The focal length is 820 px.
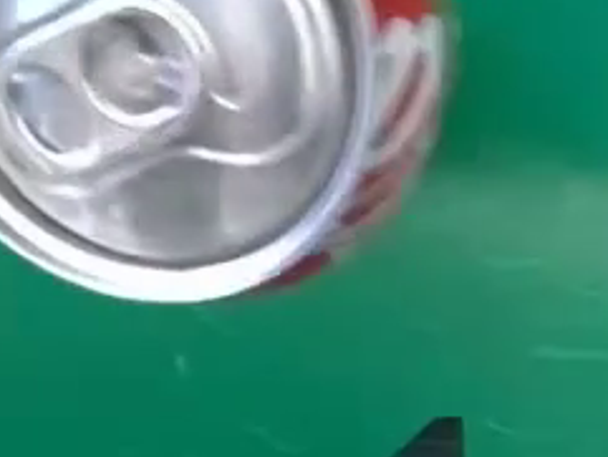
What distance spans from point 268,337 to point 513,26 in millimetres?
110

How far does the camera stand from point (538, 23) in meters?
0.205

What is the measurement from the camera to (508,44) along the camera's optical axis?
0.207 meters

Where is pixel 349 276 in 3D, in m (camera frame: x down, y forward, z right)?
(0.014, 0.233, 0.013)

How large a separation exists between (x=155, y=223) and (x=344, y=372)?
0.146m

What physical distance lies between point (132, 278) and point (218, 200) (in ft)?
0.048

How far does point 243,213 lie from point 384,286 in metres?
0.135

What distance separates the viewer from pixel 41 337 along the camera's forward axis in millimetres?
257

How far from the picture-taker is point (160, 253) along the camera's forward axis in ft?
0.343

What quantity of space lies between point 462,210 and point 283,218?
0.129 meters

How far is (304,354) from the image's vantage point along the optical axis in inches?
9.52

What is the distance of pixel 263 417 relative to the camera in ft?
0.820

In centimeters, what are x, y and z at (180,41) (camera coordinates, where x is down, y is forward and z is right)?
(-2.0, 9.7, -1.3)

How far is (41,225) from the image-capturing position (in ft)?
0.349

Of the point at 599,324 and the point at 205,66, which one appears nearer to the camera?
the point at 205,66

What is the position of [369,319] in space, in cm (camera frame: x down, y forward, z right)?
(2.6, 23.5, 1.9)

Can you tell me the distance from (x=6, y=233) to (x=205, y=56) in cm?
3.3

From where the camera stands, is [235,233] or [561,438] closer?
[235,233]

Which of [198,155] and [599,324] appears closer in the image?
[198,155]

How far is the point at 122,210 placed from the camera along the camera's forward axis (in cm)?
10.4

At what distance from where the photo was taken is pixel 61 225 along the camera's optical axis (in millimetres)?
106
